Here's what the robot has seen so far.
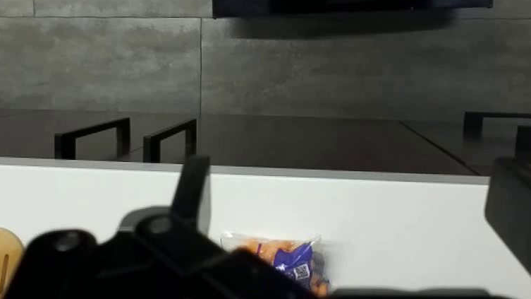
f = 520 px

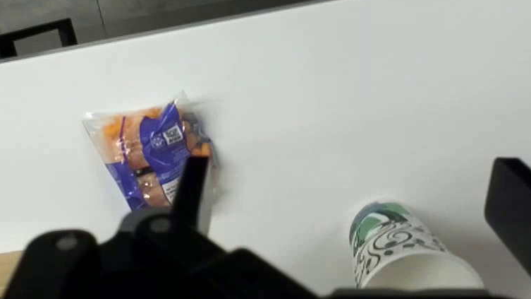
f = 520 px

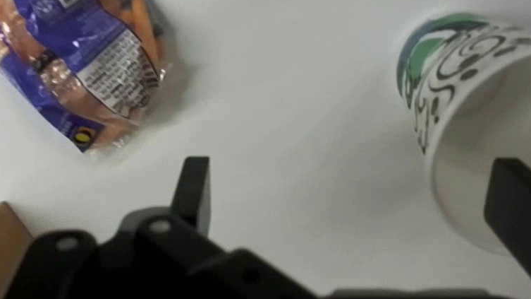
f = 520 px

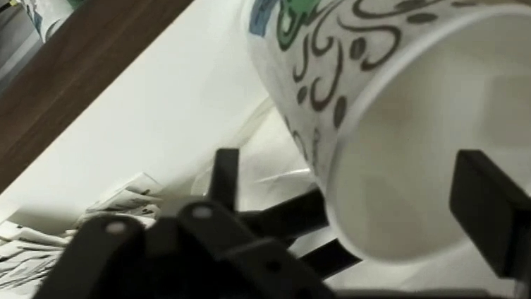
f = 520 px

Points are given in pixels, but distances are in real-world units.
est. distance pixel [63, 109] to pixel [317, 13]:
13.3 cm
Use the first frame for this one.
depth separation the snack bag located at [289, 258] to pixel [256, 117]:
85.9 cm
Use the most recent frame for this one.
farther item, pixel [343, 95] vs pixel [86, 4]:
pixel [86, 4]
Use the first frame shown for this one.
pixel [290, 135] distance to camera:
94.9 cm
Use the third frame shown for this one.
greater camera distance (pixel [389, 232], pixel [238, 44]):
pixel [389, 232]
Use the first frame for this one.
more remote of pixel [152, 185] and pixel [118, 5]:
pixel [118, 5]
